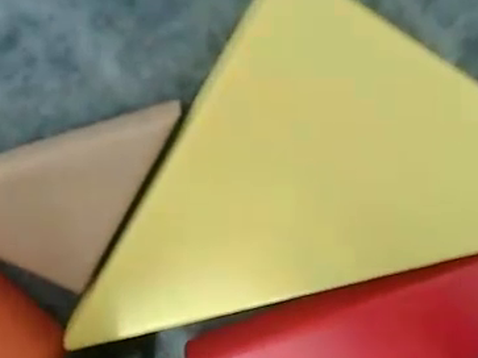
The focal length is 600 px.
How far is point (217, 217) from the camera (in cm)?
9.8
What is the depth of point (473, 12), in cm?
8.5
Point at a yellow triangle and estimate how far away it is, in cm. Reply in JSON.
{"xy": [340, 158], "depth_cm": 9.3}
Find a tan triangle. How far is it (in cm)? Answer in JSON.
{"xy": [44, 204], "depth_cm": 9.7}
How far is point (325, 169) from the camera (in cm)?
9.4
